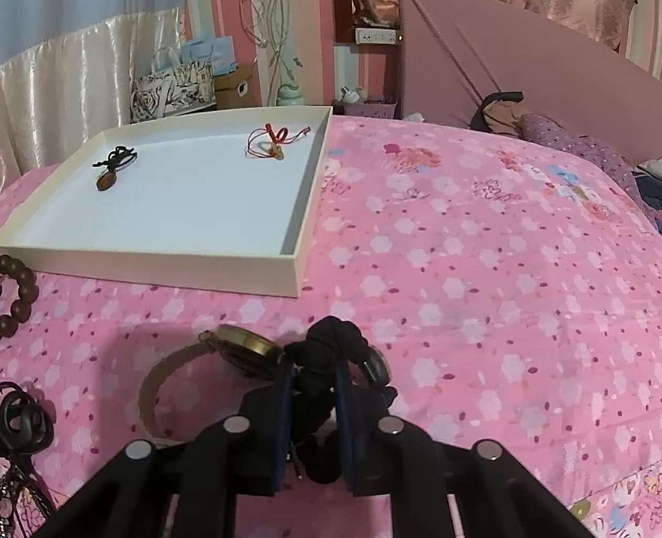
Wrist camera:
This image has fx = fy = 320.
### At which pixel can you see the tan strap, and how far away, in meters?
253,348, 0.132 m

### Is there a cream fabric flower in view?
No.

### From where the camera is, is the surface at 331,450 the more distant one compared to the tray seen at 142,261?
No.

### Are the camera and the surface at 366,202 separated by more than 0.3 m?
No.

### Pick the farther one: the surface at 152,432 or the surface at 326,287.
The surface at 326,287.

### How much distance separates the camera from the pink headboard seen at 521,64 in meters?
0.883 m.

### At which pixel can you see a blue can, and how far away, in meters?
Not in view.

